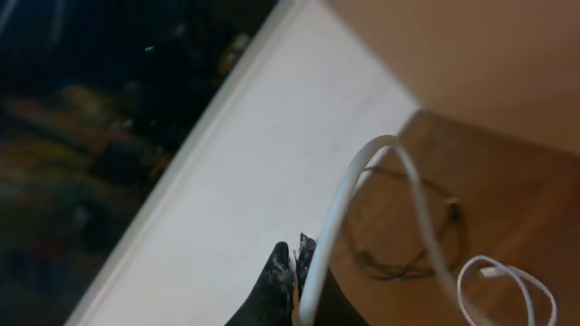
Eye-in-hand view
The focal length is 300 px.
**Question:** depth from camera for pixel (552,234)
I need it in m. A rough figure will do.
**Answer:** 0.39 metres

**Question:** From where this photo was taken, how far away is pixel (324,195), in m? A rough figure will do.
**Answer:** 0.68 metres

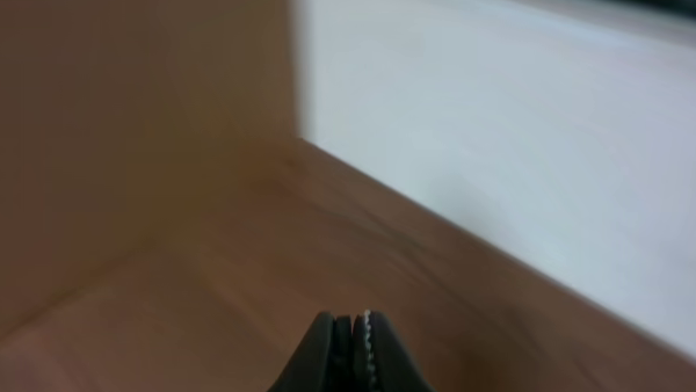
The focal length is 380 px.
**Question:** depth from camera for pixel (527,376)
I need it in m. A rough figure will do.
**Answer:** 0.49 metres

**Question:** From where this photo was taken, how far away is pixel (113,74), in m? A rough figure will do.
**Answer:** 0.47 metres

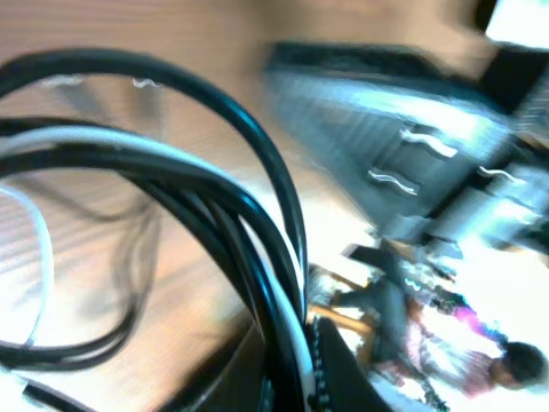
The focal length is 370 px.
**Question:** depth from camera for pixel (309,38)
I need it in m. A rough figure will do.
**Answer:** 0.45 metres

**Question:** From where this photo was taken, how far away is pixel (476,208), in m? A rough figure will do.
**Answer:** 0.15 metres

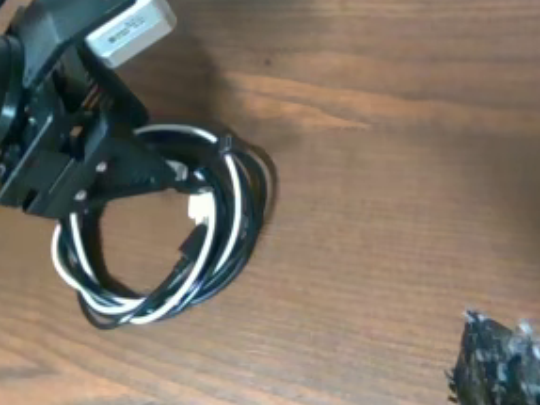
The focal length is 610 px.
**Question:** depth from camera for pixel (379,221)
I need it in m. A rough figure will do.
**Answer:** 0.36 metres

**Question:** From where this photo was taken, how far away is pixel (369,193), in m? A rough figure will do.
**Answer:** 0.36 metres

